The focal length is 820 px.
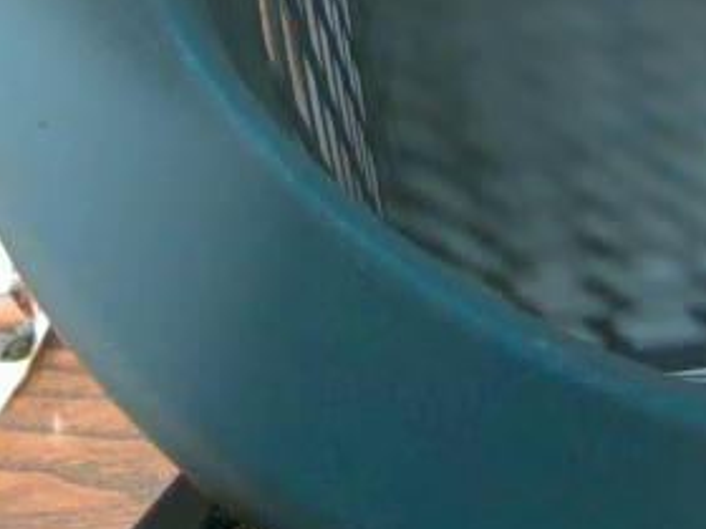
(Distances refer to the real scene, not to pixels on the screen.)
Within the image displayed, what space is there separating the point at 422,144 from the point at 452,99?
23mm

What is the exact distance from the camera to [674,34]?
0.325m

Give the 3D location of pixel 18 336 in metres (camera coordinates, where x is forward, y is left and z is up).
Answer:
(0.283, 0.116, -0.025)

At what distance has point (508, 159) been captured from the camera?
0.315 metres

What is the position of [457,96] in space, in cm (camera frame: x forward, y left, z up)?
(32.2, -4.1, 6.7)

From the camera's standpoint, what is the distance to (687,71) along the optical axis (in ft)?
1.053

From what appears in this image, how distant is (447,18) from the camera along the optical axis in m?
0.330

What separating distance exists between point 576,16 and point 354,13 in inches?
3.56

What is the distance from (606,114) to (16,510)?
274 millimetres

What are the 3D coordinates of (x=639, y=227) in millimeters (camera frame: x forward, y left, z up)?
(306, -106, 14)

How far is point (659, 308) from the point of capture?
29.9cm

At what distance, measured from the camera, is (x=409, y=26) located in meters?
0.329

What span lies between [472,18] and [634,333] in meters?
0.139

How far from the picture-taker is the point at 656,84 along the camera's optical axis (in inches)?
12.61

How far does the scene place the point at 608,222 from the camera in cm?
30.7

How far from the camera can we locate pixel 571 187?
0.311 metres
